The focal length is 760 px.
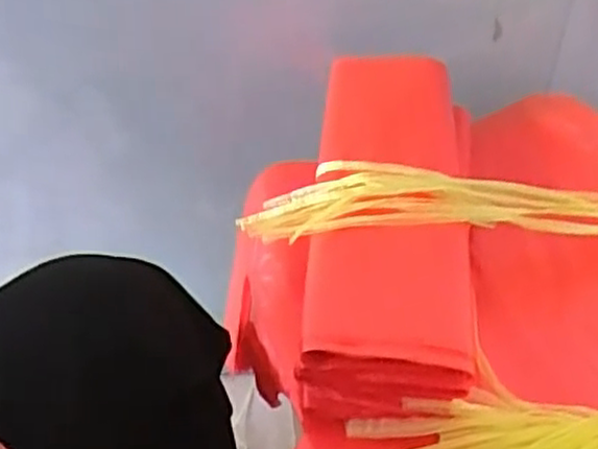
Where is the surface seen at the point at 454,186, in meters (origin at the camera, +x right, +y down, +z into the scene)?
(0.123, -0.030, 0.595)

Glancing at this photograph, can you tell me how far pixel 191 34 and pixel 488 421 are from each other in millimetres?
618

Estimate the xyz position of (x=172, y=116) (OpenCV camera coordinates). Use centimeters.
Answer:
(-18.2, -15.6, 109.5)

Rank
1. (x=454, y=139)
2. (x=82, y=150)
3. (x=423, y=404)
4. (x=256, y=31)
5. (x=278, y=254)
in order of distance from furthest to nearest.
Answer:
(x=82, y=150) → (x=256, y=31) → (x=454, y=139) → (x=278, y=254) → (x=423, y=404)

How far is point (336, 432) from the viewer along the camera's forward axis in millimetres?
520

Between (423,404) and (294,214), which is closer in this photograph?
(423,404)

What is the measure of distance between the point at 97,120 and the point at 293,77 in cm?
33.0

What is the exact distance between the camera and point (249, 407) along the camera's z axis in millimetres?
1023

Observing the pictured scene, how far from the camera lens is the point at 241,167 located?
1177mm

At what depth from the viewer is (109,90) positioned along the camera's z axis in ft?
3.51

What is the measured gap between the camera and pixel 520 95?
0.83 meters

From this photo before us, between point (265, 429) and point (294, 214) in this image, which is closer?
point (294, 214)

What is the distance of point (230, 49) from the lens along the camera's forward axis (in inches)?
37.15

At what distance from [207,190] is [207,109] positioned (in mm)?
193

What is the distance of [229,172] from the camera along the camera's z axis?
1.19m

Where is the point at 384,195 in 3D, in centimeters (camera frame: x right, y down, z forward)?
(6.6, -2.2, 58.1)

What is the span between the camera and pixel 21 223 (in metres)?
1.31

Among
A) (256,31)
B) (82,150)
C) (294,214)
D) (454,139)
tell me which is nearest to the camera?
(294,214)

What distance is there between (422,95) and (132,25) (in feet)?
1.28

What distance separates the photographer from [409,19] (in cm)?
93.4

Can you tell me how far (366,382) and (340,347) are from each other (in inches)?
1.37

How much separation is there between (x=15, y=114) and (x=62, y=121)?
6.7 cm

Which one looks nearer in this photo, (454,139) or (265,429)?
(454,139)
